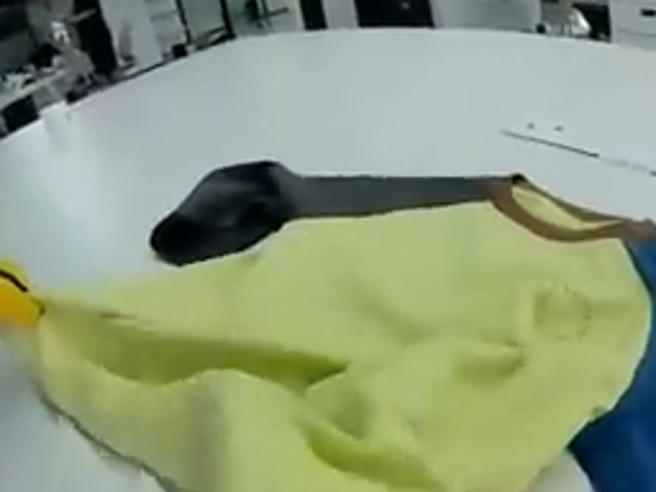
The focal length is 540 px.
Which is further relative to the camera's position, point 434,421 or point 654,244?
point 654,244

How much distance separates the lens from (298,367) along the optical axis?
0.924ft

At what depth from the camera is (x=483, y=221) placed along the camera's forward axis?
39.7 cm

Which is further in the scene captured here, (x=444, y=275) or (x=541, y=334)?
(x=444, y=275)

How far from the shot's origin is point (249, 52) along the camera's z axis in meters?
1.553

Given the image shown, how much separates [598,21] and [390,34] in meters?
3.224

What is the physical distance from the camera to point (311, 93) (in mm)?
887

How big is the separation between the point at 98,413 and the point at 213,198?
0.842 ft

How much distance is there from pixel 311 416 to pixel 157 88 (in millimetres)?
1336

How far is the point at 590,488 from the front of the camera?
196 millimetres

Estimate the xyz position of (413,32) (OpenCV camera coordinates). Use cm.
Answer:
(22.4, -57.9, 135.8)

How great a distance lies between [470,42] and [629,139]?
0.677 m

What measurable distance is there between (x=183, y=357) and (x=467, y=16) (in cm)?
281.8

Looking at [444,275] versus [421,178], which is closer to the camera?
[444,275]

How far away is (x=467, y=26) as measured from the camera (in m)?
2.676

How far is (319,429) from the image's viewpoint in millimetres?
214

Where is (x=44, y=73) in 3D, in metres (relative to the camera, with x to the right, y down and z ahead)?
(-2.816, -1.853, 4.753)

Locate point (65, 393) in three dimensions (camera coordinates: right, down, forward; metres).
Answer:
(-0.166, 0.087, 0.301)

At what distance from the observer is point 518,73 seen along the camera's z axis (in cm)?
80.7

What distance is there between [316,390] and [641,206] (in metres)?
0.322

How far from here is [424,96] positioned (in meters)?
0.756

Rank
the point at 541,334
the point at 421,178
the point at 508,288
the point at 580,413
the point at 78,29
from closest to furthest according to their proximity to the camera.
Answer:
the point at 580,413, the point at 541,334, the point at 508,288, the point at 421,178, the point at 78,29

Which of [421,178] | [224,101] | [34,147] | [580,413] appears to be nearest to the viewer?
[580,413]
